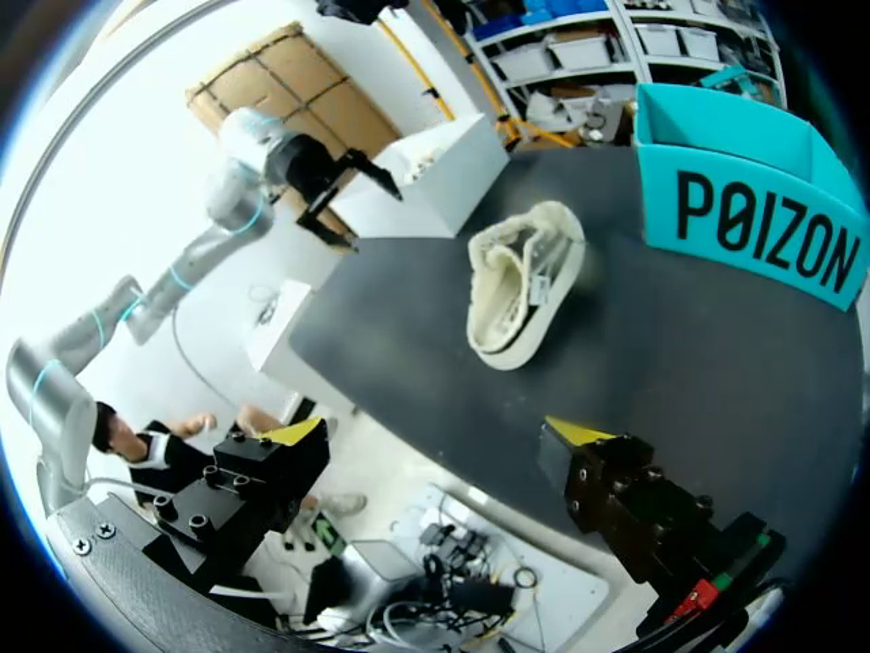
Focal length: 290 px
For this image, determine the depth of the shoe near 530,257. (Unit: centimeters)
Its depth is about 28.9 centimeters.
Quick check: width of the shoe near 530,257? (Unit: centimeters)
Around 13.5 centimeters, I'd say.
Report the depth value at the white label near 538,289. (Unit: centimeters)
Roughly 31.5 centimeters from the viewpoint.
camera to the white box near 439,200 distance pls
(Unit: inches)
Approximately 19.8 inches.
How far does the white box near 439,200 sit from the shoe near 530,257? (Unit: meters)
It comes to 0.281 meters.
